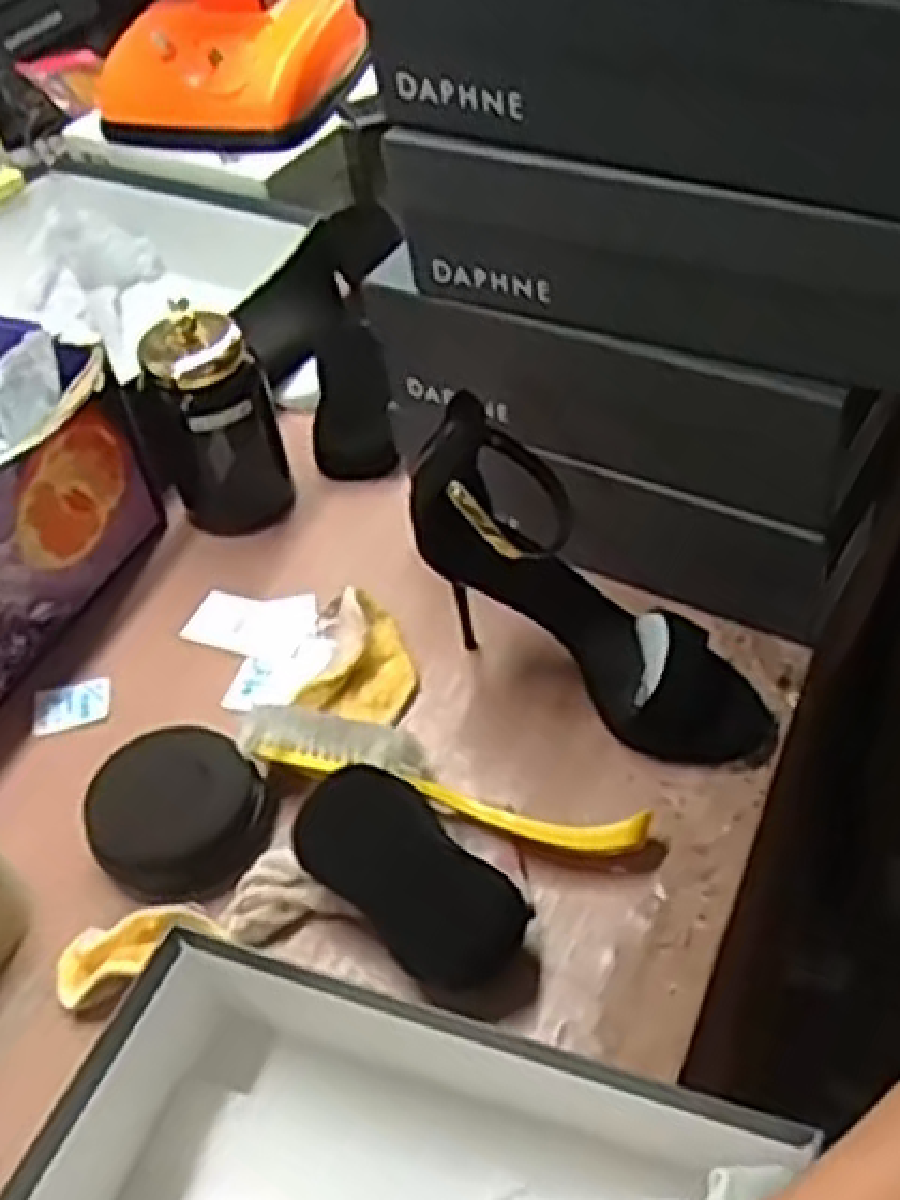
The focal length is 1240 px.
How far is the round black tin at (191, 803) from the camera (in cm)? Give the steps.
Edge pixels: (82, 814), (275, 814)
Real size across the view ~ 10.6 cm
Size in the image = 275 - 82 = 193 px
Distance = focal length * real size / size in the image = 1240 * 10.6 / 193 = 68.1 cm
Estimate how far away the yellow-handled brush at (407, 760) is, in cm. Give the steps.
Edge pixels: (247, 718), (650, 841)
Real size across the view ~ 22.8 cm
Size in the image = sqrt((650 - 247)**2 + (841 - 718)**2) = 421 px
Distance = focal length * real size / size in the image = 1240 * 22.8 / 421 = 67.2 cm
